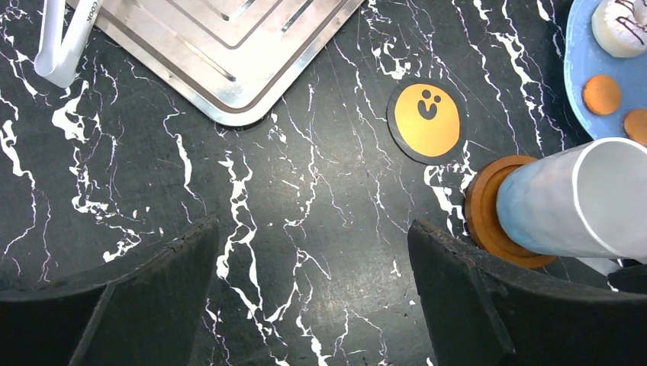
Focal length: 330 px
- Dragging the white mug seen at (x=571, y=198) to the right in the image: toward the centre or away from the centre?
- Away from the centre.
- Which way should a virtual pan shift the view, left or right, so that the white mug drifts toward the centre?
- Right.
